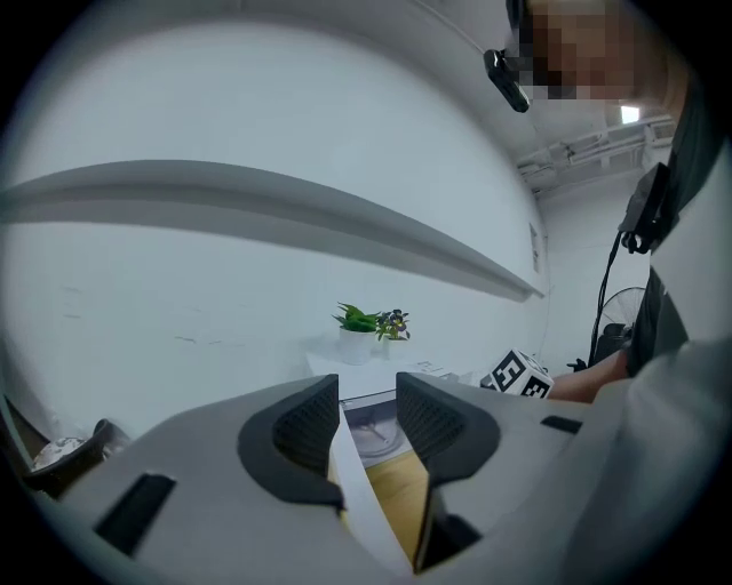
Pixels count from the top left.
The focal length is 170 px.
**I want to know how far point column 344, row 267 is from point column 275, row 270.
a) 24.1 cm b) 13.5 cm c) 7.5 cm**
a)

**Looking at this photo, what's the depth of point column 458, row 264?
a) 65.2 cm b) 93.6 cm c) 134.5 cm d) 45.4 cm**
b)

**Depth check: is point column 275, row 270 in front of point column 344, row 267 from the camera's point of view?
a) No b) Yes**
b)

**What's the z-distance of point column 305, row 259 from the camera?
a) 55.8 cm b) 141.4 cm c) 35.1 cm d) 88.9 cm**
a)

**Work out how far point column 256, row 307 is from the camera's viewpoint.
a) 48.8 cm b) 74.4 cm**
a)

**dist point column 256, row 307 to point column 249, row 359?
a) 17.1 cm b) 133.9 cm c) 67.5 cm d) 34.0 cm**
a)

